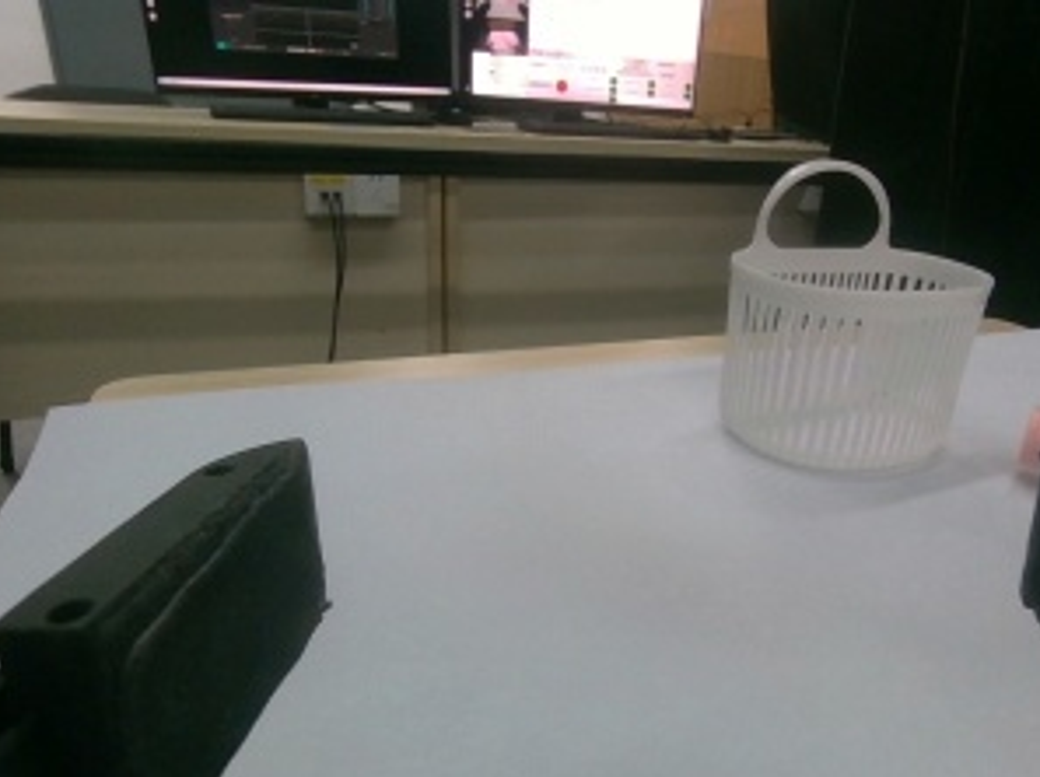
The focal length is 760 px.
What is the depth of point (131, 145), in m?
1.22
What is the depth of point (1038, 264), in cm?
136.7
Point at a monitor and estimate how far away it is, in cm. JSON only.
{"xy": [562, 57], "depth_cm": 176.3}
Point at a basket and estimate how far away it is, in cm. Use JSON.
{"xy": [856, 320], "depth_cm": 34.0}
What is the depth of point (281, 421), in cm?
38.8
